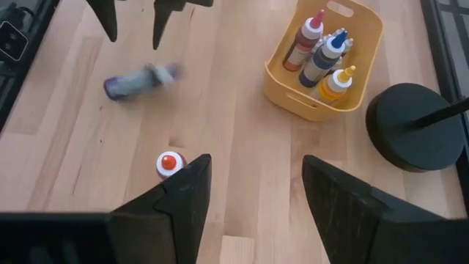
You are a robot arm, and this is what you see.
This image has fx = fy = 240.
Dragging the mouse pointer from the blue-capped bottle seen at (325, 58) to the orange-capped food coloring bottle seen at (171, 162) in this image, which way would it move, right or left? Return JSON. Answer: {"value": "left"}
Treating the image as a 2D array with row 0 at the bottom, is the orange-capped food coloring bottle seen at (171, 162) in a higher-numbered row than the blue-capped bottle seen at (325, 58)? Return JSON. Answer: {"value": "no"}
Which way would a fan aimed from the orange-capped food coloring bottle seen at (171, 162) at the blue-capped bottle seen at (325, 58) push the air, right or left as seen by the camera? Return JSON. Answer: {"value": "right"}
